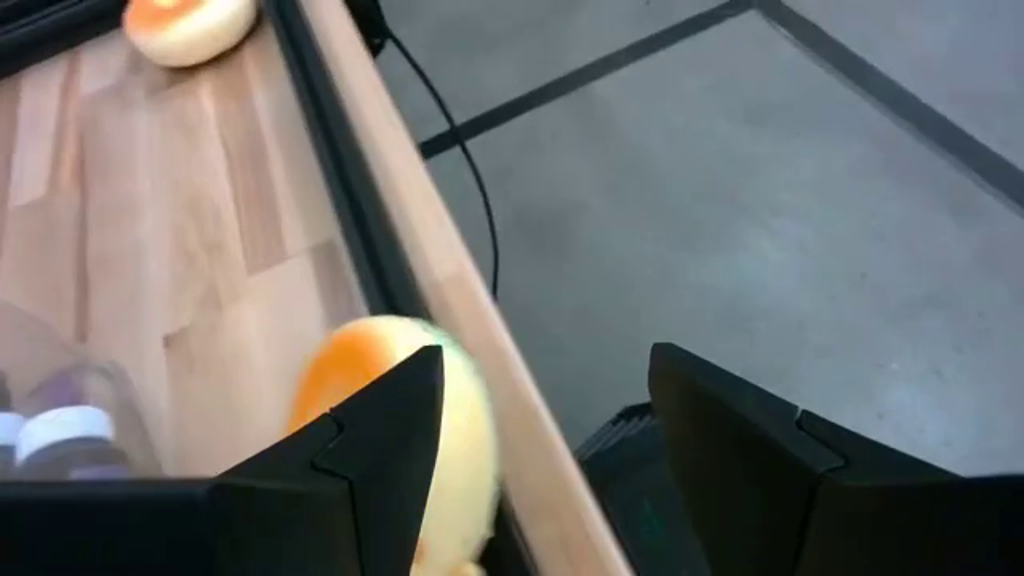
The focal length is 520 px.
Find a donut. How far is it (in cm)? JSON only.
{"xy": [183, 31], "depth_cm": 31.2}
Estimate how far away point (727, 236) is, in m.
1.103
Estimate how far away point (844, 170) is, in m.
1.121
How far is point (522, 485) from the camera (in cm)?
17.2
